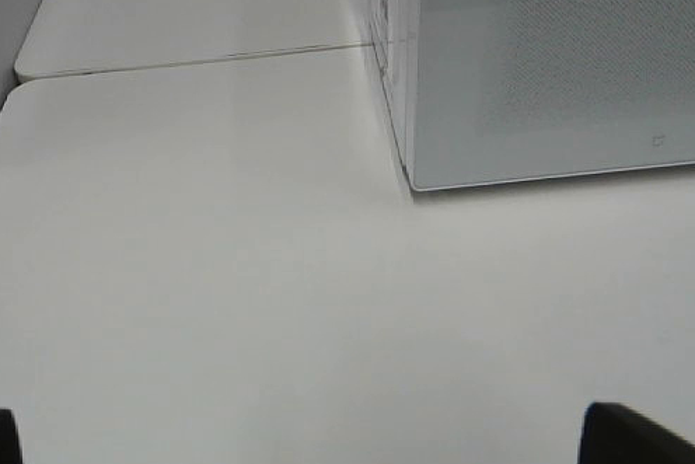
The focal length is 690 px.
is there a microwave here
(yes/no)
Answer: Yes.
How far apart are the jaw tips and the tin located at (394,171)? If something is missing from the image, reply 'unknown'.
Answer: unknown
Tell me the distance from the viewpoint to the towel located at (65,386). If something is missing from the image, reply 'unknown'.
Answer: unknown
